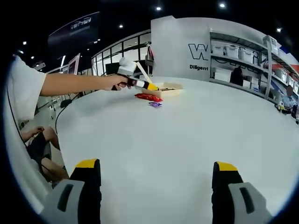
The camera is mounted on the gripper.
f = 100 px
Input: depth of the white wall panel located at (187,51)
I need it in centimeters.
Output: 214 cm
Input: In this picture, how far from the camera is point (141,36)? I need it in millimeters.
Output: 2833 mm
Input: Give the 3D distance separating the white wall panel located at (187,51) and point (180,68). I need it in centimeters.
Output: 56 cm
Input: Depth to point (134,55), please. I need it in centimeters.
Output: 334 cm
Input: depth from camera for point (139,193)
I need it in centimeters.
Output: 10 cm
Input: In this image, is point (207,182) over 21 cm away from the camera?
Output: no
